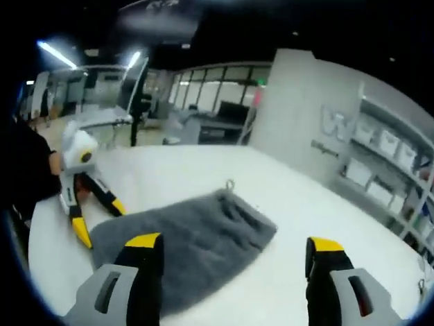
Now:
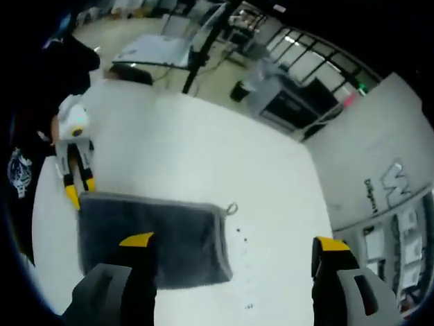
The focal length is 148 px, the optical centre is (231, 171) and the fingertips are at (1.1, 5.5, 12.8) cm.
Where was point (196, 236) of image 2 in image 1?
[220, 212]
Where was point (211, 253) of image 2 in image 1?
[244, 216]
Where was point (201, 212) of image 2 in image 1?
[210, 197]
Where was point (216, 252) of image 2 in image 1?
[248, 214]
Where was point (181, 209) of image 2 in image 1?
[192, 201]
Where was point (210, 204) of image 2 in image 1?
[212, 190]
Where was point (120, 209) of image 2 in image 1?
[136, 221]
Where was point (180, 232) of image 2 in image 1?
[205, 216]
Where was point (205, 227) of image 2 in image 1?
[222, 203]
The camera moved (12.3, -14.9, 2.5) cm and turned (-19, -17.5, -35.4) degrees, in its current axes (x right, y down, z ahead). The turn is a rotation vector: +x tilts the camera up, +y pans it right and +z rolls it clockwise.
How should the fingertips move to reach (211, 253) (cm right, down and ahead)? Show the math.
Match in image 1: (244, 216)
Lens distortion: too large to triangulate
Depth ≈ 27.4 cm
Right of the camera ≈ -4.1 cm
Down from the camera ≈ 17.2 cm
From the fingertips = (right, down, depth) - fingertips = (-4.1, 17.2, 27.4) - (1.1, 5.5, 12.8) = (-5.2, 11.7, 14.6) cm
Between the fingers? no
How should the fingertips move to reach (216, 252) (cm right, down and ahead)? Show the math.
Match in image 1: (248, 214)
Lens distortion: too large to triangulate
Depth ≈ 27.0 cm
Right of the camera ≈ -3.0 cm
Down from the camera ≈ 16.7 cm
From the fingertips = (right, down, depth) - fingertips = (-3.0, 16.7, 27.0) - (1.1, 5.5, 12.8) = (-4.1, 11.2, 14.2) cm
Between the fingers? no
